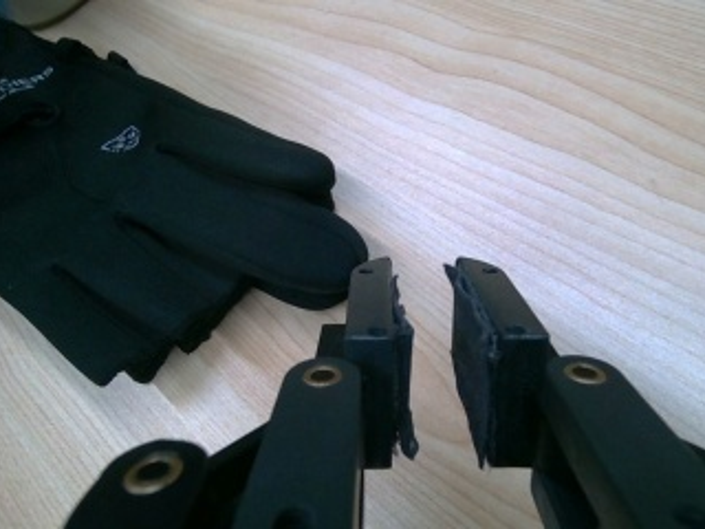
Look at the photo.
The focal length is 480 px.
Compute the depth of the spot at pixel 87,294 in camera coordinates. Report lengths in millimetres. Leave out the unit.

164

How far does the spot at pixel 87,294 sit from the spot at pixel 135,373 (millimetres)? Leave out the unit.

31

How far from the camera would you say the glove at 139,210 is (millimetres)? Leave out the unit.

172

